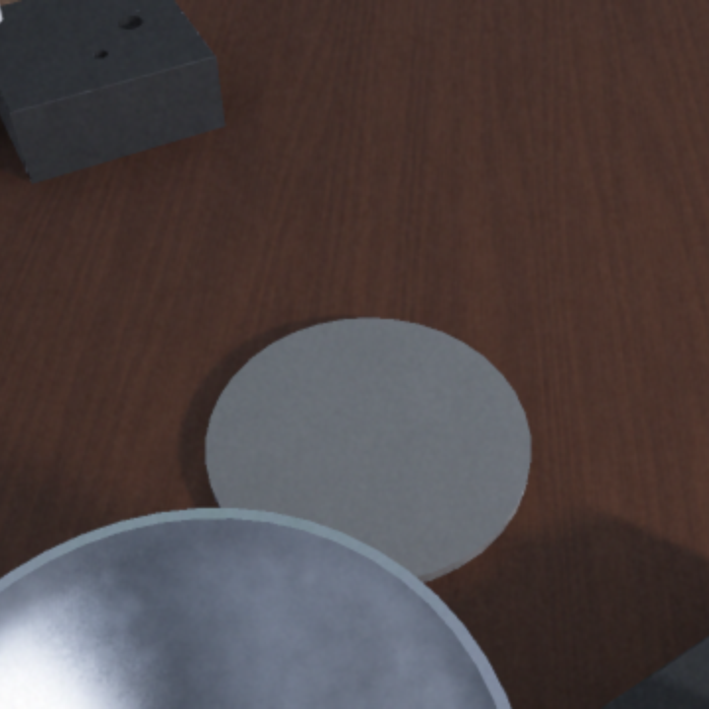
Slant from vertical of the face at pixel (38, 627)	31 deg
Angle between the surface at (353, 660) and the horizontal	51 deg
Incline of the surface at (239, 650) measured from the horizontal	47 deg
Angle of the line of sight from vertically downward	41 deg
